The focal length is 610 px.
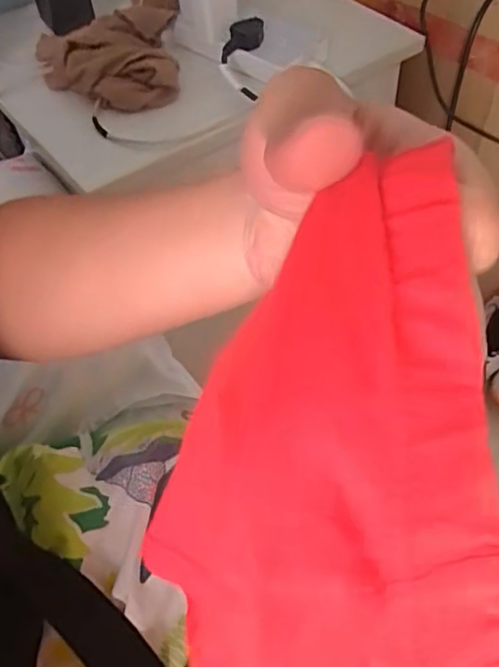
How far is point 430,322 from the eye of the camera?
120 mm

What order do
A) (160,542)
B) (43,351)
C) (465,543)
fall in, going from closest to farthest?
1. (465,543)
2. (160,542)
3. (43,351)

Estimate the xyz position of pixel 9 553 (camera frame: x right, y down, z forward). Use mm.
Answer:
(-140, 129, 372)

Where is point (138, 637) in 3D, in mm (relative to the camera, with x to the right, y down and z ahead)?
(-63, 175, 361)

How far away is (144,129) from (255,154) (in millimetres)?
472

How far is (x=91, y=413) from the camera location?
1.802ft

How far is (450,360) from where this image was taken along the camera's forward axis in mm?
119

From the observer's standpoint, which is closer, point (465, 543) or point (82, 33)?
point (465, 543)

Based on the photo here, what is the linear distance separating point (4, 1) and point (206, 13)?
26.7 centimetres

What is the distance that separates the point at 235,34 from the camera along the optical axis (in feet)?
2.08

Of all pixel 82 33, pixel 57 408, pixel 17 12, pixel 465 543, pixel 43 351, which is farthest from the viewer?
pixel 17 12

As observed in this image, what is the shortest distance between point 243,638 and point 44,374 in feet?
1.12

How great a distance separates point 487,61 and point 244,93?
29.6 cm

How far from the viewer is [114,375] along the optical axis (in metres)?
0.56

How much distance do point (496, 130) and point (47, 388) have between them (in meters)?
0.62

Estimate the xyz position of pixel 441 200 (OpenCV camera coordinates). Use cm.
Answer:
(4.0, -2.8, 12.3)

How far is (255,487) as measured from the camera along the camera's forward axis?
122mm

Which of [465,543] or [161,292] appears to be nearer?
[465,543]

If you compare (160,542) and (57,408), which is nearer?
(160,542)

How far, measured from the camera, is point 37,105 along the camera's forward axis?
64.5 centimetres

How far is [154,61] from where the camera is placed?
2.039ft

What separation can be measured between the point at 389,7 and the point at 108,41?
34.2 centimetres

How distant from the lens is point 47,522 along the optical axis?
1.270 feet
